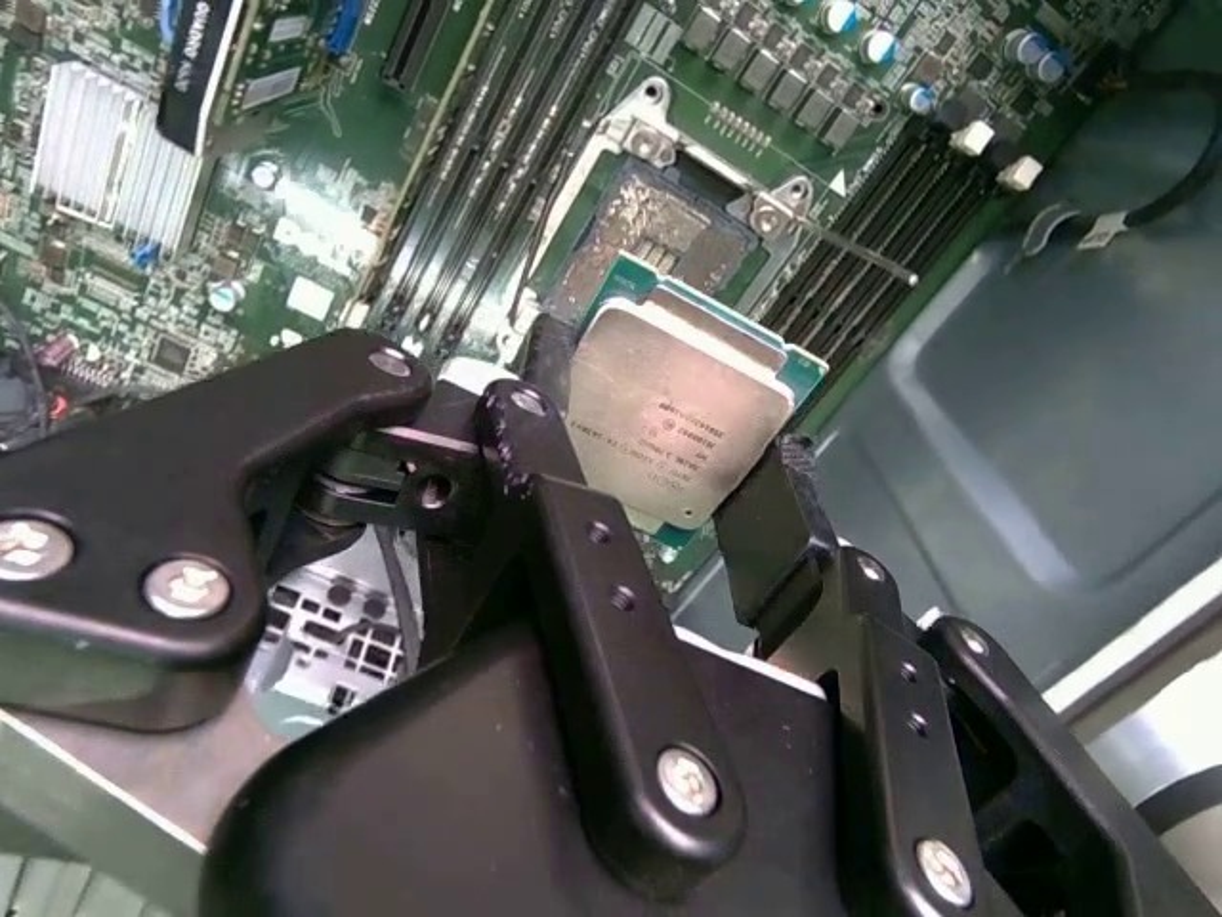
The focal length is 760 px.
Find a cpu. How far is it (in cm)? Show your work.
Location: (678, 419)
Endpoints: (573, 349), (760, 457)
Size in pixels = √((760 − 573)² + (457 − 349)²) = 216 px
Actual size ≈ 4.3 cm
Distance = focal length × actual size / size in pixels = 760 × 4.3 / 216 = 15.1 cm
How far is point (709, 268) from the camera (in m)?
0.25
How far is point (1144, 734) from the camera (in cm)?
31.0
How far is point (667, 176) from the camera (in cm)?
23.8
